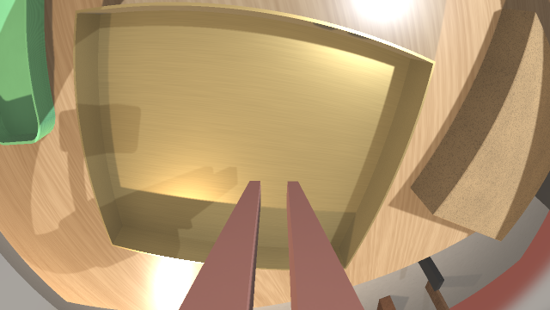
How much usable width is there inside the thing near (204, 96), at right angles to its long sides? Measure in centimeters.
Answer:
19
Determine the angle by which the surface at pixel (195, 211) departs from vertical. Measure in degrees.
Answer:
90
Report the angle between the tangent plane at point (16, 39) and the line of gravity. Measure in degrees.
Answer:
90
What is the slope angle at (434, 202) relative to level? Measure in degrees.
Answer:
90
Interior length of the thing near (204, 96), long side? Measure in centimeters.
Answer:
23
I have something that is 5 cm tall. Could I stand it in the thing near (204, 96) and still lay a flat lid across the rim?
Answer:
No
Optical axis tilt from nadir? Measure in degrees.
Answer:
28
